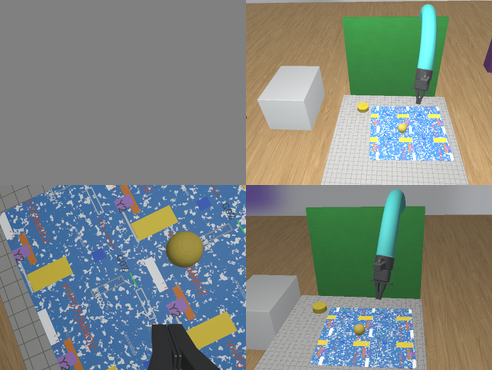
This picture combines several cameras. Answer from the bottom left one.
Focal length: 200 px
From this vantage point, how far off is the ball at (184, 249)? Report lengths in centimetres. Around 21.8 centimetres.
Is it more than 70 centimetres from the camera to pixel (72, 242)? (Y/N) N.
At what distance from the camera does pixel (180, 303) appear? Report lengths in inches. Around 10.0 inches.
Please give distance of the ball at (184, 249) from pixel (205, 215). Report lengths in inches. Around 3.1 inches.
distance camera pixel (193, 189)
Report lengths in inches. Around 10.5 inches.
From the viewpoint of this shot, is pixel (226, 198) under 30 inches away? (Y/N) Y.
